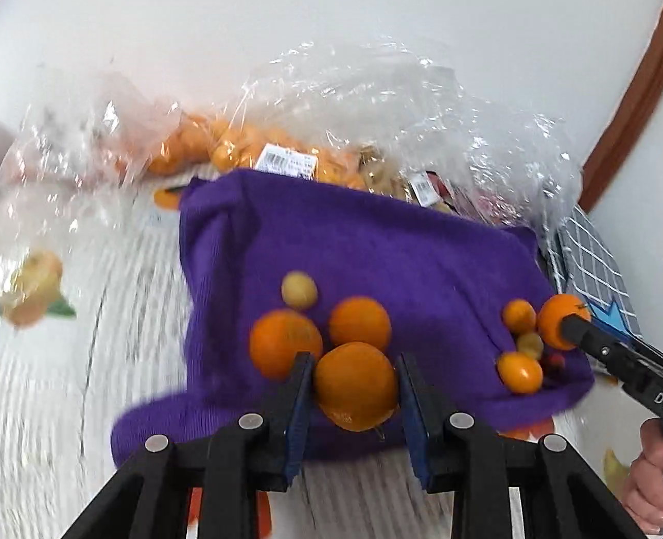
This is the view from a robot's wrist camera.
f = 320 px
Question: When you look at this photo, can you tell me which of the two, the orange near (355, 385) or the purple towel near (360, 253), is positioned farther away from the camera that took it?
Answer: The purple towel

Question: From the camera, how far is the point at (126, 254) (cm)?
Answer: Around 21 centimeters

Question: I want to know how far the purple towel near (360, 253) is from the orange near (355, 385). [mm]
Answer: Around 188 millimeters

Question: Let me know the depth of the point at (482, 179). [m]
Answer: Around 0.37 meters

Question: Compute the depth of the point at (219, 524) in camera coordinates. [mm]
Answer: Around 43 millimeters

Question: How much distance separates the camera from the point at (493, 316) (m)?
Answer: Around 0.27 meters

